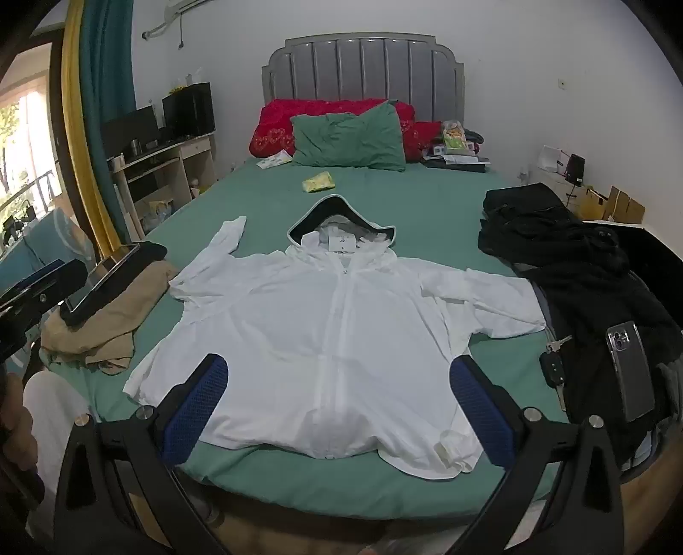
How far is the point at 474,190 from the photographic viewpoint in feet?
3.024

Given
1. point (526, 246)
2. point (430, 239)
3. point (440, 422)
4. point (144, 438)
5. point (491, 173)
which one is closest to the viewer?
point (144, 438)

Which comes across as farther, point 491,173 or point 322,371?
point 491,173

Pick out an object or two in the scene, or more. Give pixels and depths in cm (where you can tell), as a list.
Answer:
- tablet [103, 275]
- yellow packet [318, 182]: 93.3 cm
- phone [630, 366]

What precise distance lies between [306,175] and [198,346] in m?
0.954

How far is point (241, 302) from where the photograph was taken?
46.3cm

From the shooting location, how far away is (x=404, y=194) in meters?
0.870

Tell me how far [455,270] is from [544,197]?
422 mm

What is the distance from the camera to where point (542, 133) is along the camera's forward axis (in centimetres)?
141.6

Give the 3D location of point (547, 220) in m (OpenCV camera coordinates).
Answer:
(0.529, -0.158, 0.506)

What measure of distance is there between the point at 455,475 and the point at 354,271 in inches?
15.79

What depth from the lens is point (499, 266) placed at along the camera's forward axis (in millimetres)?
526

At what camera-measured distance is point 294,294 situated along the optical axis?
0.475 meters

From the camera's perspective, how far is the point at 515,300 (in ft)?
1.396

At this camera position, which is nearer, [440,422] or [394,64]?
[440,422]

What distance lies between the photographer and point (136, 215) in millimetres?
1308

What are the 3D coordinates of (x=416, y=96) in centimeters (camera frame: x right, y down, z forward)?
(52.1, -129.6, 144.2)

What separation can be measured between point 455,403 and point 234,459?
0.941ft
